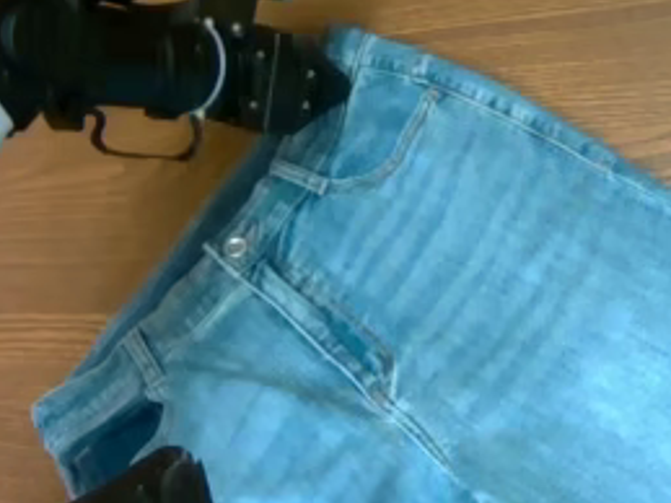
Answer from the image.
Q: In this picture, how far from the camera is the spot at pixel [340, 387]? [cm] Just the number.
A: 57.3
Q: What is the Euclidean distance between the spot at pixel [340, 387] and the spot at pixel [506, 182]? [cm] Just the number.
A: 17.4
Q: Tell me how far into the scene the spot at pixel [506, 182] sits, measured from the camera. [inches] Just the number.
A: 22.0
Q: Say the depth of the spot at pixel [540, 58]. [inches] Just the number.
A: 22.6
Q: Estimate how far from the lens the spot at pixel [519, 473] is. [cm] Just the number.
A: 50.5
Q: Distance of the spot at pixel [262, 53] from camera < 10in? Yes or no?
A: no
